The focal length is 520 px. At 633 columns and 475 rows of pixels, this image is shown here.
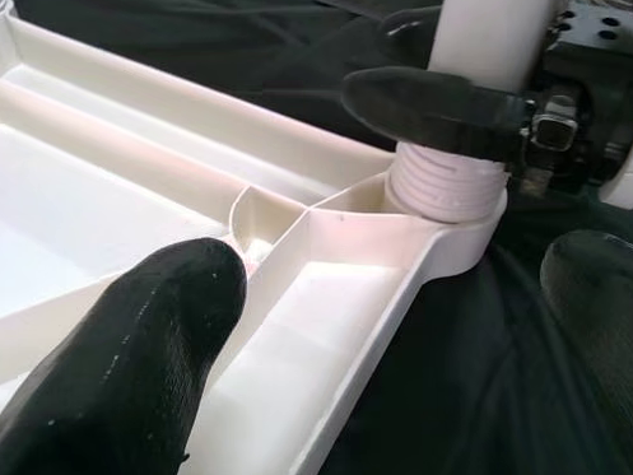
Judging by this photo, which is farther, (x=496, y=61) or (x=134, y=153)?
(x=134, y=153)

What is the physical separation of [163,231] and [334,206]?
81 mm

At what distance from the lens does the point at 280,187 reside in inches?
10.70

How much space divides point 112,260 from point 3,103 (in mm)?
128

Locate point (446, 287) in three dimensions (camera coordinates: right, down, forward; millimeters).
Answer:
(60, 23, 237)

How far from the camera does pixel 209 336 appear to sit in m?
0.086

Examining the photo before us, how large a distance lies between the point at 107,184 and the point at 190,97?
0.067m

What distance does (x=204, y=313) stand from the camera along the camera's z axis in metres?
0.085

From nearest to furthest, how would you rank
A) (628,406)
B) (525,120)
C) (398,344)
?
(628,406), (525,120), (398,344)

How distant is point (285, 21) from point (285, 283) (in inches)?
12.61

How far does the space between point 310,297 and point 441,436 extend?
0.251ft

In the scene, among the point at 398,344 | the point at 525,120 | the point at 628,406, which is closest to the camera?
the point at 628,406

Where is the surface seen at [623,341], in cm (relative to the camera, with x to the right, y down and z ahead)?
(4.5, 1.5, 7.4)

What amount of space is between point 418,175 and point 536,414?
10.4 cm

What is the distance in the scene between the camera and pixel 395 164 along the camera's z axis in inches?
8.81

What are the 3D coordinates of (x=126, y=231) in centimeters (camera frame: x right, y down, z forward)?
(-8.9, -0.3, 24.9)

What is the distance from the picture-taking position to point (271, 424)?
18.8 cm

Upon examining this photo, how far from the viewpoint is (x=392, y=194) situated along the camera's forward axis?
22.8 centimetres

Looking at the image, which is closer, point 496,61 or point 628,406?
point 628,406

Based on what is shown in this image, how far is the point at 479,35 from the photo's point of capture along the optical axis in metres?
0.167

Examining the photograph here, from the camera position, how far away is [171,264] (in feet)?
0.277

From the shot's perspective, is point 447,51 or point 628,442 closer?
point 628,442

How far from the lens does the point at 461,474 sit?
181 millimetres
